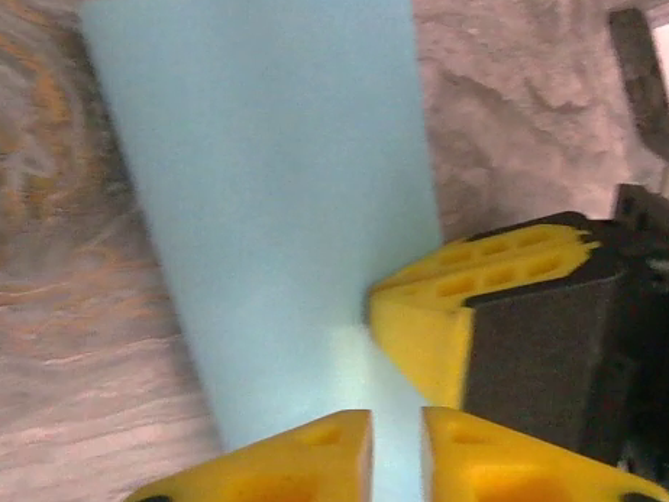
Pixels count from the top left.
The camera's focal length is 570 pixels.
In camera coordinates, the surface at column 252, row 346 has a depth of 0.153 metres.
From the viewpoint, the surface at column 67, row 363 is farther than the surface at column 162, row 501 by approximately 0.062 metres.
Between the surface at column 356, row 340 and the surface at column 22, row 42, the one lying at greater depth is the surface at column 356, row 340.
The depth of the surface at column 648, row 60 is 0.125 metres.
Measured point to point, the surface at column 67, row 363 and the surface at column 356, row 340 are 0.079 metres apart.
